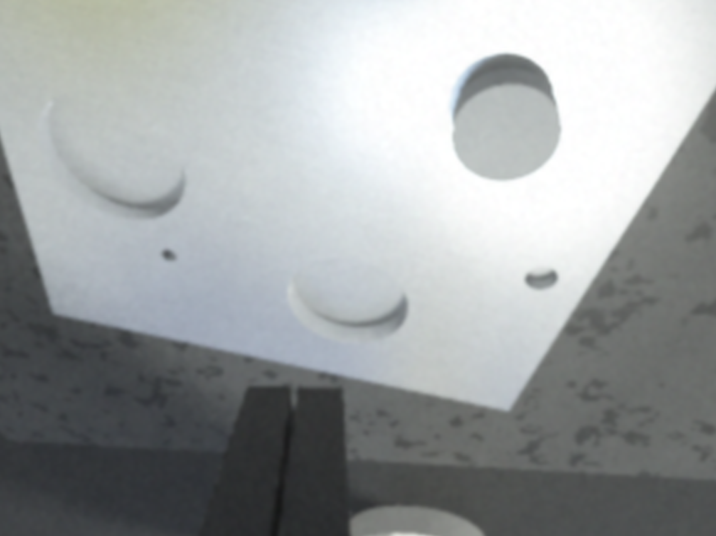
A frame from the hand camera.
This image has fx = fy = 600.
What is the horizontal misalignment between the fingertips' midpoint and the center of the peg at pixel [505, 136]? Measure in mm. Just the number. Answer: 39
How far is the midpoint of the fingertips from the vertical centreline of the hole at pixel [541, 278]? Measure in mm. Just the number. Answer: 76
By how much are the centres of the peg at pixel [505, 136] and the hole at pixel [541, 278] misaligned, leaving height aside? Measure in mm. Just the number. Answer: 60
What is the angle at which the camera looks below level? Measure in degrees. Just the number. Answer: 47
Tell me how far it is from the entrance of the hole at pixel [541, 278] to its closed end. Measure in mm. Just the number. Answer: 5
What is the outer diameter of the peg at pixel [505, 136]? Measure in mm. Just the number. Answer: 28
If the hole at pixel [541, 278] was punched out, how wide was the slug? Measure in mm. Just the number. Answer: 11
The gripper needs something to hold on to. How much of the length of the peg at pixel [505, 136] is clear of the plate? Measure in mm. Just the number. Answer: 9
